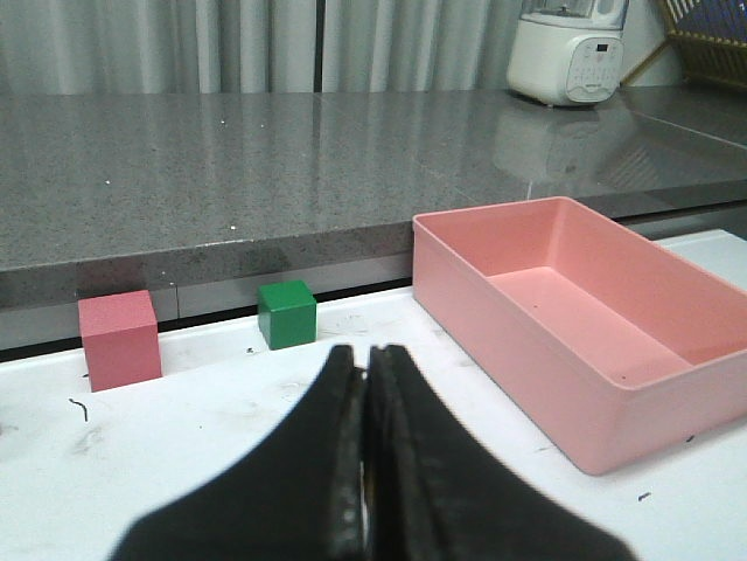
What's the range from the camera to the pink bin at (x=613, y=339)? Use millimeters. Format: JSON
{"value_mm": 644}
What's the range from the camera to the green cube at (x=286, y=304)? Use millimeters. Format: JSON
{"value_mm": 567}
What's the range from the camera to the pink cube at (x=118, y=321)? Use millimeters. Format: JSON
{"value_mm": 500}
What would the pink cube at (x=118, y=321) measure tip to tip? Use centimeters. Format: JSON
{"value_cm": 8.2}
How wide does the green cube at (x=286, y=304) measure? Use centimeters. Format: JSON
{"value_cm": 6.1}
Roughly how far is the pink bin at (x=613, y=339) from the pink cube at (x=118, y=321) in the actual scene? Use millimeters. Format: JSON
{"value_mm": 511}
